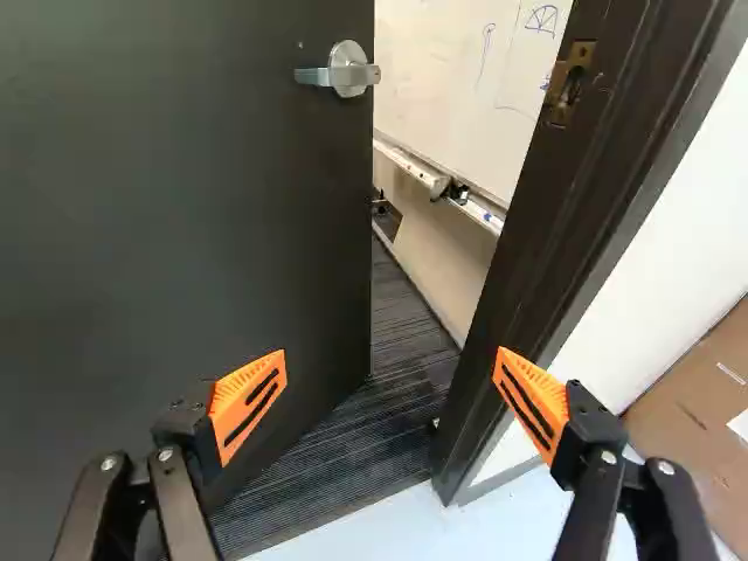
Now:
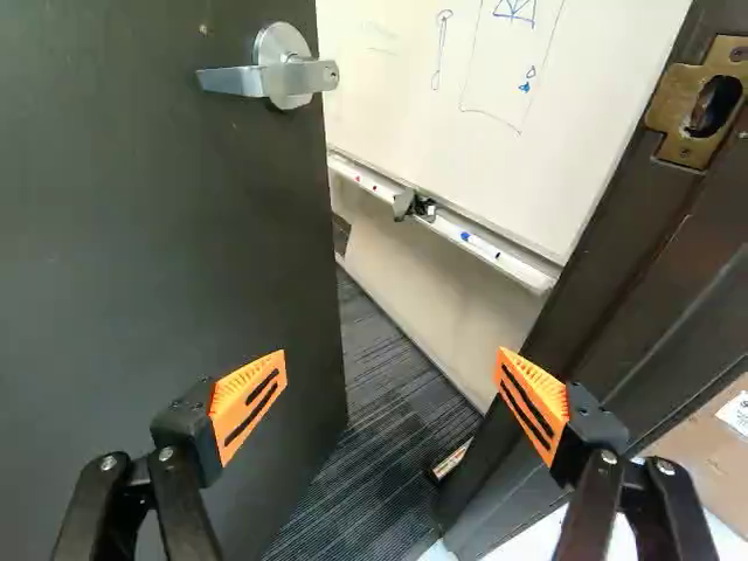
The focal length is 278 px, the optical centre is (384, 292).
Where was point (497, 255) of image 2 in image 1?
hidden
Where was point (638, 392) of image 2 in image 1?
[542, 290]
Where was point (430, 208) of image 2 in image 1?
[464, 193]
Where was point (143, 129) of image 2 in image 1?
[262, 102]
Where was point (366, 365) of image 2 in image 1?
[394, 334]
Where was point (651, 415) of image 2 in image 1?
[550, 307]
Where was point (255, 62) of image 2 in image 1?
[329, 65]
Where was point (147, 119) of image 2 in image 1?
[265, 97]
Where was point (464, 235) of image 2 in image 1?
[487, 216]
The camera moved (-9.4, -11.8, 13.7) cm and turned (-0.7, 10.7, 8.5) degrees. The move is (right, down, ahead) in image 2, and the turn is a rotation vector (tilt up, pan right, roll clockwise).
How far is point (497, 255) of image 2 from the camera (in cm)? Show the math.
Same point in image 1: hidden, so can't triangulate
Depth ≈ 62.6 cm
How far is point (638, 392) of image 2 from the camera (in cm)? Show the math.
Same point in image 1: (542, 290)
Lens distortion: small
Without the rotation = (542, 290) rotated by (0.7, -10.7, -8.5) degrees = (477, 269)
Disparity in x = 477 - 638 = -161 px
Pixels from centre = 477 - 384 = 93 px
Depth = (focal length · move right - pixels from centre · move ahead) / disparity = (278 · (-9.4) - 93 · 13.7) / (-161) = (-2613.2 - 1274.1) / (-161) = -3887.3 / (-161) = 24.1 cm
